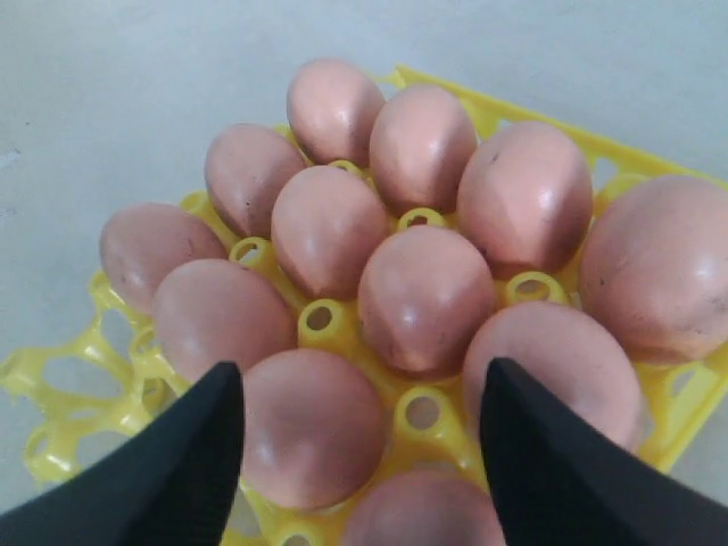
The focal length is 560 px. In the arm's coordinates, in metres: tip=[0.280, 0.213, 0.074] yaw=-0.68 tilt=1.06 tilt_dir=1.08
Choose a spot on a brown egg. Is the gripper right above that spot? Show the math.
Brown egg: at (423, 142)
Spot straight below the gripper: (402, 457)
Error right in the picture ≈ 0.016 m
Error up in the picture ≈ 0.101 m
Picture right, in the arm's axes = (cos(yaw), sin(yaw)) = (cos(-0.68), sin(-0.68)) = (0.778, -0.629)
Picture up, in the arm's axes = (-sin(yaw), cos(yaw)) = (0.629, 0.778)
Move = error right * picture right + error up * picture up = 0.016 * (0.778, -0.629) + 0.101 * (0.629, 0.778) = (0.076, 0.069) m
Goal = tip + move = (0.280, 0.213) + (0.076, 0.069) = (0.356, 0.282) m
Distance to move = sqrt(0.076^2 + 0.069^2) = 0.103 m
Lined up (within 0.02 m)? 0.103 >= 0.02, so no
